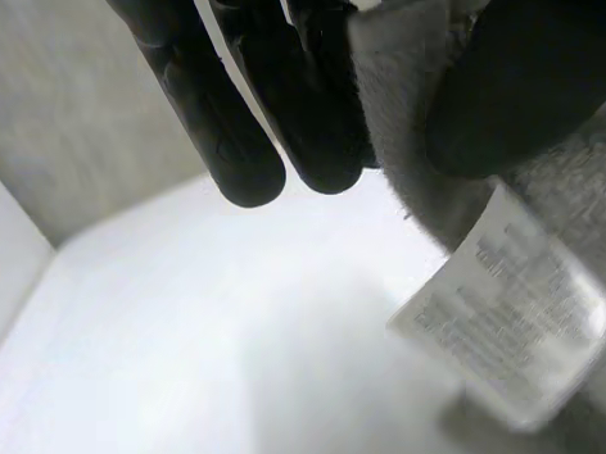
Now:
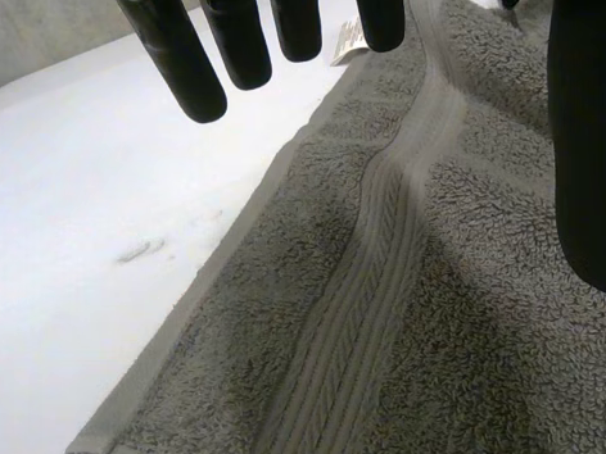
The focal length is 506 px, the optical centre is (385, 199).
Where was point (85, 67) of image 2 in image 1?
[161, 218]
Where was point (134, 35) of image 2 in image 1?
[207, 178]
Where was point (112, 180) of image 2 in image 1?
[240, 397]
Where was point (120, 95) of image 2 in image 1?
[213, 261]
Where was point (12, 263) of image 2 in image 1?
out of view
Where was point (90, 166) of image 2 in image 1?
[204, 369]
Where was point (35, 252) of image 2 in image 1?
out of view
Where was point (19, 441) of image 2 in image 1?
out of view
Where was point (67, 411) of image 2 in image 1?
out of view
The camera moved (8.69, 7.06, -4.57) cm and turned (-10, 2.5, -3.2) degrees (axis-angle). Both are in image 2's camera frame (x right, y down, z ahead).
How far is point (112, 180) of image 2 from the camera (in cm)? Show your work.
Match in image 1: (240, 397)
Lens distortion: small
Without the rotation = (240, 397) rotated by (10, -2.5, 3.2) degrees = (215, 294)
Parallax in y = 294 - 180 = 114 px
Pixels from centre = 294 - 199 = 95 px
Depth = (focal length * move down - pixels from centre * move ahead) / parallax = (506 * 7.06 - 95 * (-4.57)) / 114 = (3572.36 - (-434.15)) / 114 = 4006.51 / 114 = 35.1 cm
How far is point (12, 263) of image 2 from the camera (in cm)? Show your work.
Match in image 1: out of view, so can't triangulate
Depth: about 29.6 cm
